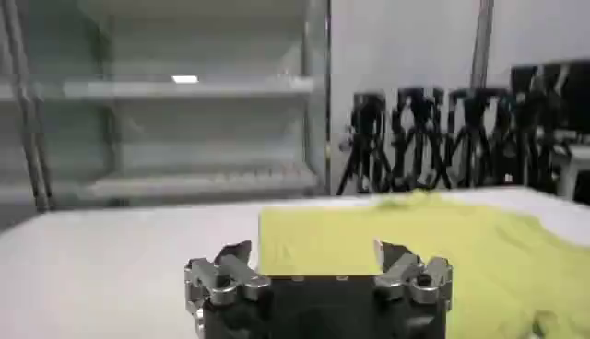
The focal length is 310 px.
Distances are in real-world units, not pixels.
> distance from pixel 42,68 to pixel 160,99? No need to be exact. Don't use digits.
Forty-seven centimetres
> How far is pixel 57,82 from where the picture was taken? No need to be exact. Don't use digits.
One hundred eight centimetres
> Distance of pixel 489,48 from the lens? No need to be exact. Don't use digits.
One hundred eighty-two centimetres
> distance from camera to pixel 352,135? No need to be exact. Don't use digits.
One hundred forty-five centimetres
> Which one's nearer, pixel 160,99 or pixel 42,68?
Pixel 42,68
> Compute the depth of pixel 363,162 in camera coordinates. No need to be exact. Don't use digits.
One hundred thirty-four centimetres
